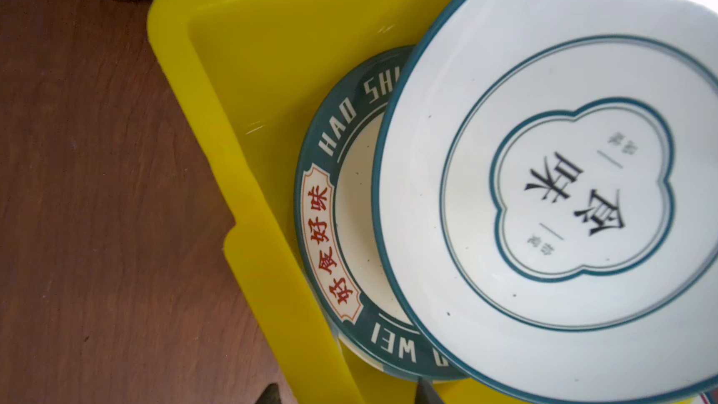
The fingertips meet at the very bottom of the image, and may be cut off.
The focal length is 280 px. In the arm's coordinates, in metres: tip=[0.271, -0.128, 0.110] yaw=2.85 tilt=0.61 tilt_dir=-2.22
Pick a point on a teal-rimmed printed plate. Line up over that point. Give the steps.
Teal-rimmed printed plate: pixel (358, 300)
Going straight down, the gripper lands at: (345, 391)
Offset right in the image ≈ 0.023 m
Offset up in the image ≈ 0.021 m
Image right, in the arm's axes = (cos(yaw), sin(yaw)) = (cos(2.85), sin(2.85)) = (-0.958, 0.287)
Image up, in the arm's axes = (-sin(yaw), cos(yaw)) = (-0.287, -0.958)
Move = offset right × image right + offset up × image up = 0.023 × (-0.958, 0.287) + 0.021 × (-0.287, -0.958) = (-0.028, -0.014) m
Goal = tip + move = (0.271, -0.128) + (-0.028, -0.014) = (0.243, -0.142) m
Length of the move = √((-0.028)² + (-0.014)²) = 0.031 m
Lined up already (within 0.02 m)? 0.031 ≥ 0.02, so no
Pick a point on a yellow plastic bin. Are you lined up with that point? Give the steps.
Yellow plastic bin: pixel (258, 41)
Going straight down, the gripper lands at: (345, 391)
Offset right in the image ≈ -0.035 m
Offset up in the image ≈ 0.133 m
Image right, in the arm's axes = (cos(yaw), sin(yaw)) = (cos(2.85), sin(2.85)) = (-0.958, 0.287)
Image up, in the arm's axes = (-sin(yaw), cos(yaw)) = (-0.287, -0.958)
Move = offset right × image right + offset up × image up = -0.035 × (-0.958, 0.287) + 0.133 × (-0.287, -0.958) = (-0.005, -0.137) m
Goal = tip + move = (0.271, -0.128) + (-0.005, -0.137) = (0.266, -0.265) m
Length of the move = √((-0.005)² + (-0.137)²) = 0.137 m
Lined up (within 0.02 m)? 0.137 ≥ 0.02, so no
